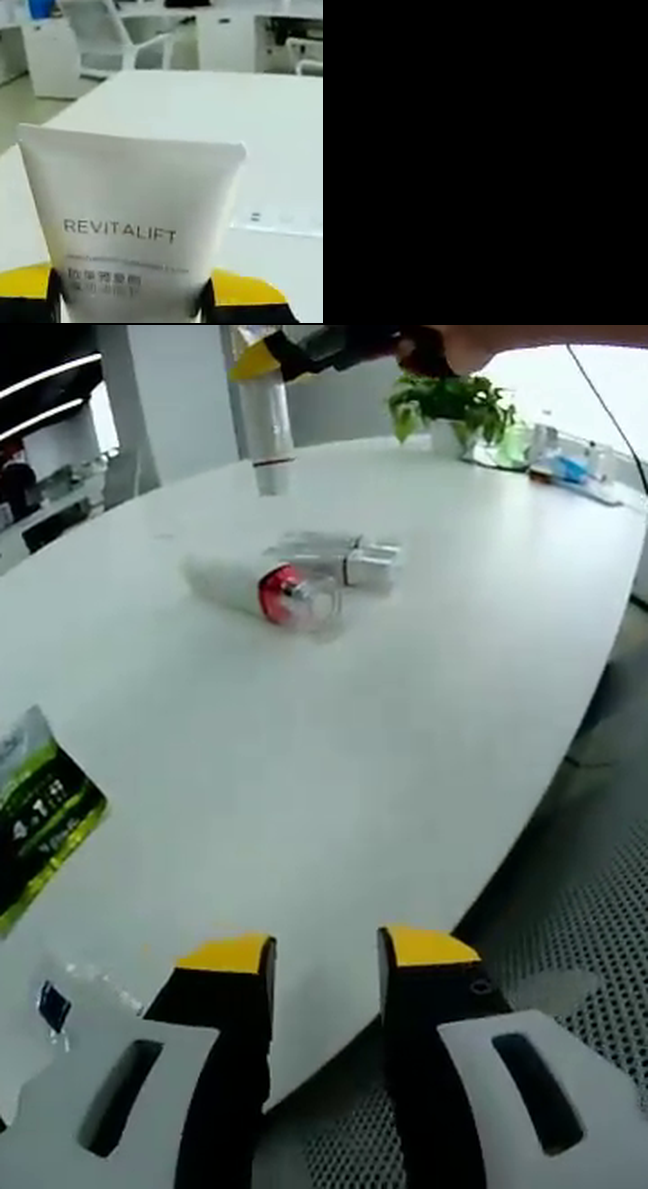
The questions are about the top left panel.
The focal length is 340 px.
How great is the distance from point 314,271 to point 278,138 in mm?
305

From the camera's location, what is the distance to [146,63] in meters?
1.818

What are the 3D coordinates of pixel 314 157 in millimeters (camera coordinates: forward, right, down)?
(527, 255, 0)

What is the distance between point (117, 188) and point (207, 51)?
2.168 metres

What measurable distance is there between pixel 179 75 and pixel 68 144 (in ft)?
2.937

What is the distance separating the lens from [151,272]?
93 mm

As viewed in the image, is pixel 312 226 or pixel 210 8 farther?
pixel 210 8

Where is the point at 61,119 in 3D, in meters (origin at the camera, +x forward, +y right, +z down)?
(0.741, -0.226, -0.094)

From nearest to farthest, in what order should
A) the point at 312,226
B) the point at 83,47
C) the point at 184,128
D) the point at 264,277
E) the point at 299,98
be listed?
the point at 264,277 → the point at 312,226 → the point at 184,128 → the point at 299,98 → the point at 83,47

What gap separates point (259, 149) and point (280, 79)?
383 mm

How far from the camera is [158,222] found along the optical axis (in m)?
0.087

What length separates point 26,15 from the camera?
261.2 cm

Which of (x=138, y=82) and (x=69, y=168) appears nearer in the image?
(x=69, y=168)

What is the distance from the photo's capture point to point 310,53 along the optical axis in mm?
1927

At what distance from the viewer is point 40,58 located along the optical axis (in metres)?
2.586

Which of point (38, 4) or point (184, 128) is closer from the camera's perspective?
point (184, 128)

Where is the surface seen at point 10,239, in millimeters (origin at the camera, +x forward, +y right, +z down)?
(416, -199, 110)

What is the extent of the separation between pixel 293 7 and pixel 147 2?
1.249m

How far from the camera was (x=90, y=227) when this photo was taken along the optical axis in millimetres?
89

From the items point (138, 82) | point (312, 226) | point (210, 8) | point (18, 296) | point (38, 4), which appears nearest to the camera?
point (18, 296)

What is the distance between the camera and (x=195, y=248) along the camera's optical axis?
9.1cm

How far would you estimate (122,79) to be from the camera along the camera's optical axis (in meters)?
0.952

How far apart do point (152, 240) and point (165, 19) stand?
7.560 ft
